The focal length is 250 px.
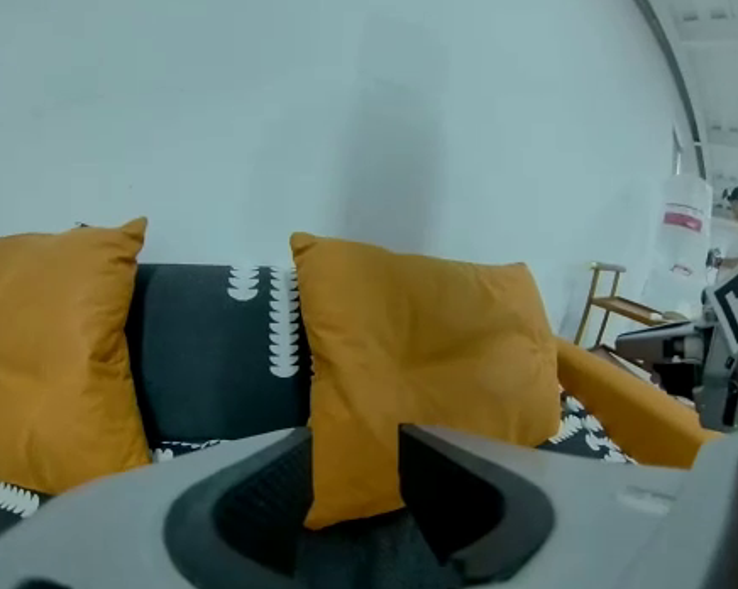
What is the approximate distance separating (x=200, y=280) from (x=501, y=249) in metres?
0.66

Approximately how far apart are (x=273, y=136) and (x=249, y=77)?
11.1cm

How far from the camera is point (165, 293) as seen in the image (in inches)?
12.23

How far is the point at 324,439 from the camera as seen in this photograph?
0.25 metres

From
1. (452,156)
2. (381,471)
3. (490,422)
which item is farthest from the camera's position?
(452,156)

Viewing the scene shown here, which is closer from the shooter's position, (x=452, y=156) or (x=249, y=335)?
(x=249, y=335)

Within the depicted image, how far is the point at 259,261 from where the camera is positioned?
40.9 centimetres

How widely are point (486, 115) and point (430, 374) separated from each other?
56.4 centimetres

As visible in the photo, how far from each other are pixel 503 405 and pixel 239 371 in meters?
0.41

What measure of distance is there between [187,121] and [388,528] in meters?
0.67

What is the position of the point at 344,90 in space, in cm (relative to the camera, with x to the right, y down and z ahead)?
(-3.6, -35.3, 37.2)

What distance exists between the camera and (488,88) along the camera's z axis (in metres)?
0.47

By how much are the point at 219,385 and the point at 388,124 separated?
0.53 meters

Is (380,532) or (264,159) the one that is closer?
(380,532)

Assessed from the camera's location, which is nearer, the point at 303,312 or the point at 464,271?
the point at 303,312

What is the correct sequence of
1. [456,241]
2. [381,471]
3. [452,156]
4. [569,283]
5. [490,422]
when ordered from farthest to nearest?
[569,283] → [456,241] → [452,156] → [490,422] → [381,471]

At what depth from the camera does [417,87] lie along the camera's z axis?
41.3cm

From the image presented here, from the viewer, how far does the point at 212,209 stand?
1.165 ft

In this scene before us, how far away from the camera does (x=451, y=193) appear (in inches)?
20.13

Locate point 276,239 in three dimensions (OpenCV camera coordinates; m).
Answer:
(-0.155, -0.095, 0.410)

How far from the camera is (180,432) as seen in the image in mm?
314

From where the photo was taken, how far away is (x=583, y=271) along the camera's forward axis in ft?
2.72

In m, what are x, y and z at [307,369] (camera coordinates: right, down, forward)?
(-0.100, 0.123, 0.395)
